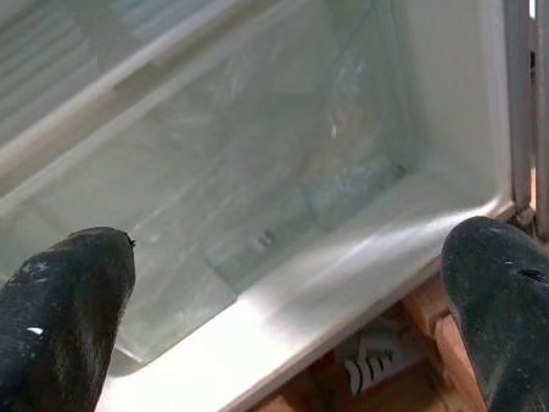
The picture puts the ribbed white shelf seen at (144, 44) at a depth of 30 centimeters.
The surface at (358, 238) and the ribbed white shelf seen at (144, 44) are 25 centimeters apart.
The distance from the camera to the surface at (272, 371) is 41 centimeters.
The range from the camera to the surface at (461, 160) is 44 centimeters.
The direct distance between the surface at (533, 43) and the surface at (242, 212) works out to 24 centimeters.
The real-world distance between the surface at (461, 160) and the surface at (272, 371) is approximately 25 centimeters.
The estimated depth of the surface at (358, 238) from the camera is 45 centimeters.
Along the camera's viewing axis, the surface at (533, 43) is 30 centimeters out.
